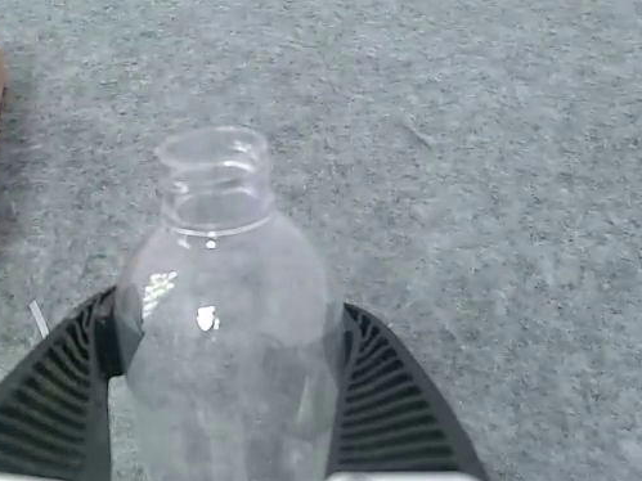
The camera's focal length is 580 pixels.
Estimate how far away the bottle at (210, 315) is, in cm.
11.9
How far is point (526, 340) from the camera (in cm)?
25.7
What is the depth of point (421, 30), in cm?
41.8
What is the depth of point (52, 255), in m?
0.282
